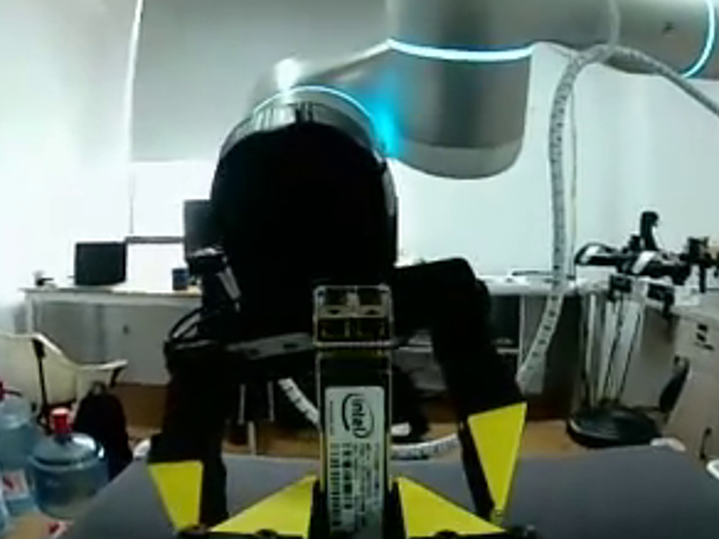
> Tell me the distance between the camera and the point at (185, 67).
The point at (185, 67) has a depth from the camera of 9.5 feet.
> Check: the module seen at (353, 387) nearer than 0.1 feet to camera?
No.
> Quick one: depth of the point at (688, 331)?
Looking through the camera, the point at (688, 331) is about 5.7 feet away.
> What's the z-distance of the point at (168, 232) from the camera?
From where the picture was taken, the point at (168, 232) is about 9.8 feet away.
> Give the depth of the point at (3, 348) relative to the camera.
The camera sees the point at (3, 348) at a depth of 5.6 feet.
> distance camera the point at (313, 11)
The camera is separated from the point at (313, 11) by 9.3 feet.
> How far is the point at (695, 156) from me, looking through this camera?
The estimated depth of the point at (695, 156) from the camera is 8.7 feet.
